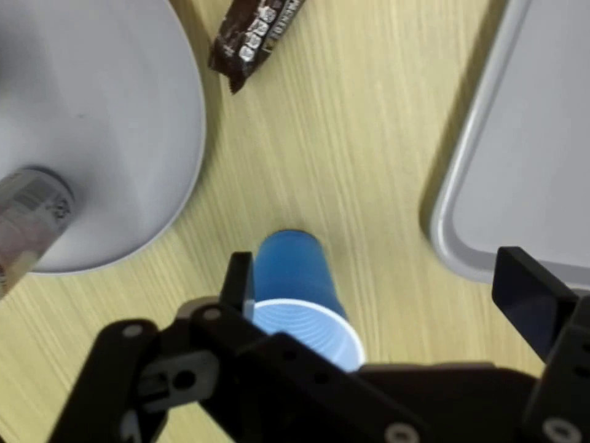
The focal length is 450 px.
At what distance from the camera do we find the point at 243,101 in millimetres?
312

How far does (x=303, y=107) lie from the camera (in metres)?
0.314

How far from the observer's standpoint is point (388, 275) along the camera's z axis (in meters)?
0.377

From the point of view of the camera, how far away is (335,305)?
25.9cm

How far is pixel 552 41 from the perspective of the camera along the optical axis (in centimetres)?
29.2

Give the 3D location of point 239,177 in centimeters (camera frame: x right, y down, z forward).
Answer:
(-4.2, -3.3, 33.7)

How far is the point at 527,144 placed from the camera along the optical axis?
1.062 feet

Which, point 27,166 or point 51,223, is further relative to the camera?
point 27,166

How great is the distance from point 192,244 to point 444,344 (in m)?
0.243

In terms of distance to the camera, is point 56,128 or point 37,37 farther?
point 56,128

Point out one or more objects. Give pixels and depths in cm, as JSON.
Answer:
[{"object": "bar", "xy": [255, 39], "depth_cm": 26.6}, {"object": "plate", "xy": [139, 141], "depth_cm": 32.1}, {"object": "tray", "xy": [586, 154], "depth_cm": 32.7}, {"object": "silver can", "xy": [13, 215], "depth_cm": 27.7}, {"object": "blue cup", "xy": [291, 270], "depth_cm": 28.5}]

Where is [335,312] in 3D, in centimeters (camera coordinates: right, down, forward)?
(2.2, 5.0, 24.8)

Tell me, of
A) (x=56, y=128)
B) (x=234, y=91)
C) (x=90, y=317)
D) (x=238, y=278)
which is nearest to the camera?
(x=238, y=278)

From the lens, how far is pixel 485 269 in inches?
14.07

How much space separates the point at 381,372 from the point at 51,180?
12.03 inches

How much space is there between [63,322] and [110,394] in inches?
14.25

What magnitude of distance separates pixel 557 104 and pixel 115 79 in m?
0.303

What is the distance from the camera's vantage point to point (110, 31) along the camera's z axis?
28.7 centimetres
